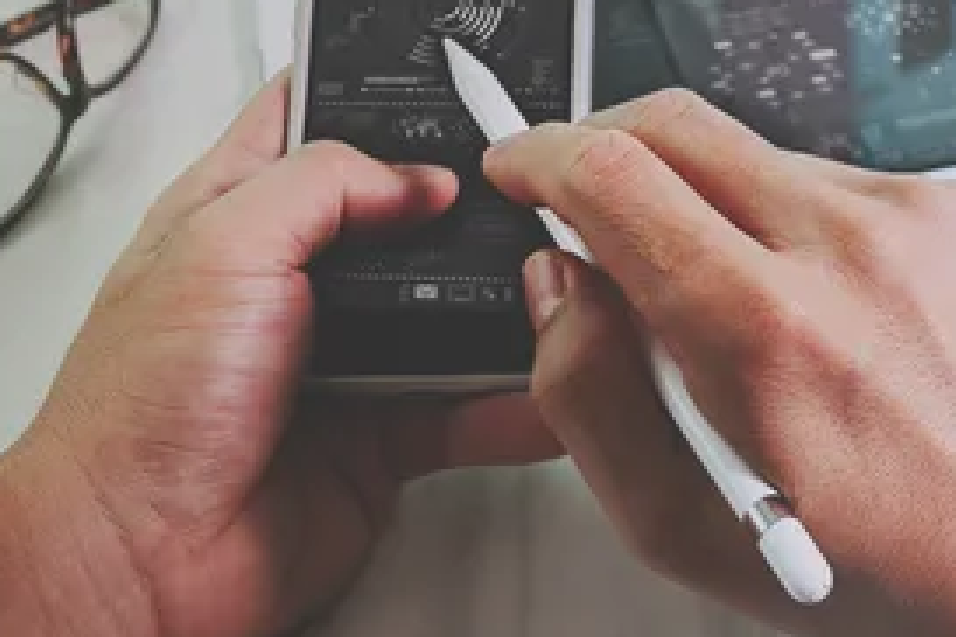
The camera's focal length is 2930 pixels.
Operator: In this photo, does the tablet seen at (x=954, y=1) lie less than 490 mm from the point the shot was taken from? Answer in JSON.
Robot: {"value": false}
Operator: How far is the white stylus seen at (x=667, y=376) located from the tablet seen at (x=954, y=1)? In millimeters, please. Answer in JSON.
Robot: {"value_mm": 200}
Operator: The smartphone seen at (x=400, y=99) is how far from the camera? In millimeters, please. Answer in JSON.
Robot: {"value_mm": 710}
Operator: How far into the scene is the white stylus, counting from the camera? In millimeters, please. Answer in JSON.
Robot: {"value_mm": 629}
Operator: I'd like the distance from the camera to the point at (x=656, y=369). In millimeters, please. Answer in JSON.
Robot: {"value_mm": 631}
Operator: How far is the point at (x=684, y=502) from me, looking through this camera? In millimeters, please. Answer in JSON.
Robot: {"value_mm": 637}
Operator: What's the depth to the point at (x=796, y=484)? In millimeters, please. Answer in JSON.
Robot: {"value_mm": 616}
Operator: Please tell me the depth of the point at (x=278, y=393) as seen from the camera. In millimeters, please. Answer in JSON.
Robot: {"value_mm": 658}
